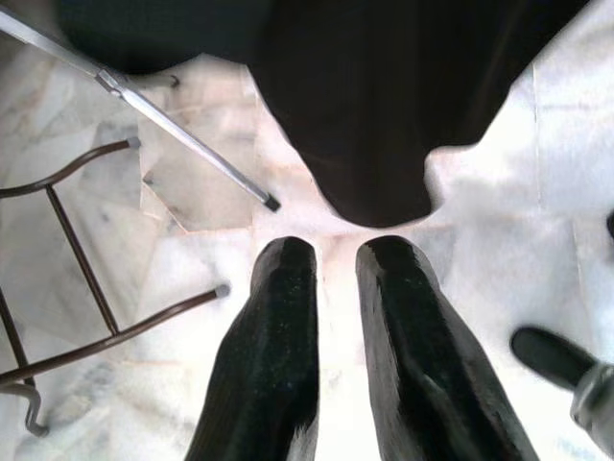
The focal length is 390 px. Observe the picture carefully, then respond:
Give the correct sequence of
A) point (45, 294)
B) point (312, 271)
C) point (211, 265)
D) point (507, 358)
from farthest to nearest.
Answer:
point (45, 294)
point (211, 265)
point (507, 358)
point (312, 271)

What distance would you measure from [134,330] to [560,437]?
75.7 centimetres

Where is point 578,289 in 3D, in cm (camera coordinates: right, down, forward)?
(43.9, 9.9, 63.7)

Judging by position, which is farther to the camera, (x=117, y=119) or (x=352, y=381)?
(x=117, y=119)

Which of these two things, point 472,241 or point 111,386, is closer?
point 472,241

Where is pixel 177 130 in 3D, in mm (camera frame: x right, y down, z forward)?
(-239, -177, 696)

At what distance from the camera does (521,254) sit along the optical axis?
0.672 m

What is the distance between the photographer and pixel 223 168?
753mm

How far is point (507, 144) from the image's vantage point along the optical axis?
0.706 metres

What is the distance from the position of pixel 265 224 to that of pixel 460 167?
0.405m

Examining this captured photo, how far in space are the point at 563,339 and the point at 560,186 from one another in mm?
256

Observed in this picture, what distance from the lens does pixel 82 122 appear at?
1082 millimetres

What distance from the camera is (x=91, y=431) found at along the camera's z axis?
35.29 inches

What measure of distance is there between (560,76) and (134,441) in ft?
3.722

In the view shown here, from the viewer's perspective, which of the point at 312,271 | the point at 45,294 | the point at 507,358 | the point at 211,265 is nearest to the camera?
the point at 312,271

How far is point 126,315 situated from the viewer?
0.921 metres

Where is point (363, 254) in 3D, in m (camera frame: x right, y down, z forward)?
(0.013, 0.006, 0.096)

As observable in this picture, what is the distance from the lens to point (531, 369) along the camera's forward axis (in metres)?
0.625

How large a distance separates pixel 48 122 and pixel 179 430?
940mm

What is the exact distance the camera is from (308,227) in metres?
0.801

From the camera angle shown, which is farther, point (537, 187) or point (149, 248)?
point (149, 248)

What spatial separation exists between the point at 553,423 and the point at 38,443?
111.1 centimetres

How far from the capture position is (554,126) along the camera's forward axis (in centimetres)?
69.1
